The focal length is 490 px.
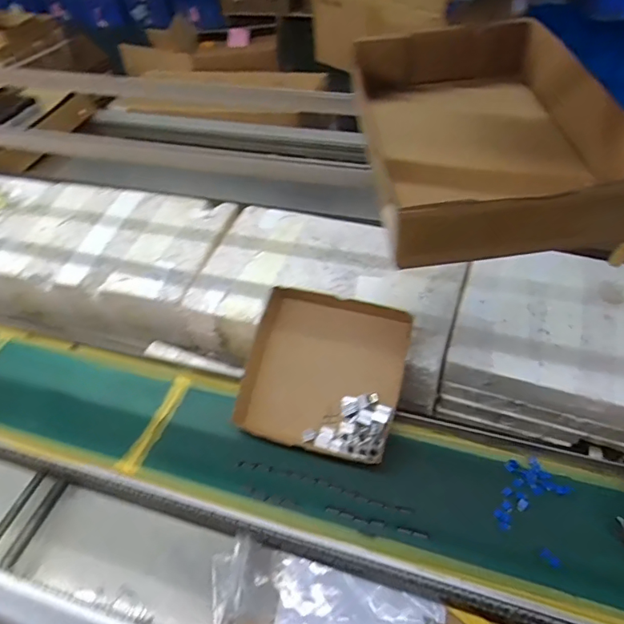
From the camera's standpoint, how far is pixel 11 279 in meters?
0.974

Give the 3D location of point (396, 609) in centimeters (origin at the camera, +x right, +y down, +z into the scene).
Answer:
(11.5, 41.0, 65.7)

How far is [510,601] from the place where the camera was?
1.858 feet

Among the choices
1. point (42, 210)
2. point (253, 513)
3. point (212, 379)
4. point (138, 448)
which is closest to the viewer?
point (253, 513)

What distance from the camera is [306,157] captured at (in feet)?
4.614

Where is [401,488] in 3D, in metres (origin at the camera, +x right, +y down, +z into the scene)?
(0.122, 0.240, 0.655)

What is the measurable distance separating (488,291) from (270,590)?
1.861ft

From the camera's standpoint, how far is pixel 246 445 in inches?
28.57

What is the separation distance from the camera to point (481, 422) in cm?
80.8

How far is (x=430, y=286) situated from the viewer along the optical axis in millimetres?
830

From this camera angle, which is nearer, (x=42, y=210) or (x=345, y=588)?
(x=345, y=588)

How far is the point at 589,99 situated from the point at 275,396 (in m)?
0.571

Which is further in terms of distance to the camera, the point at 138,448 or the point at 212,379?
the point at 212,379

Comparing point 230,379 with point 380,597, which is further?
point 230,379

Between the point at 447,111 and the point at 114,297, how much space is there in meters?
0.655

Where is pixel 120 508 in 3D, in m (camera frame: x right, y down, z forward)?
(-0.312, 0.321, 0.794)

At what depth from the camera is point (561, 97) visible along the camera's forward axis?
1.942 feet

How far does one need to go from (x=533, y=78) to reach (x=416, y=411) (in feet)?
1.718

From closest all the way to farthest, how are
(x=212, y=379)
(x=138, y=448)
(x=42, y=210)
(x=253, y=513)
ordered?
1. (x=253, y=513)
2. (x=138, y=448)
3. (x=212, y=379)
4. (x=42, y=210)

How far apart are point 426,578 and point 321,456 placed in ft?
0.672

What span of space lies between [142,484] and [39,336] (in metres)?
0.393

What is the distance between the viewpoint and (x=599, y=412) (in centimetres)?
68.8

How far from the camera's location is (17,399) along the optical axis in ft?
2.817
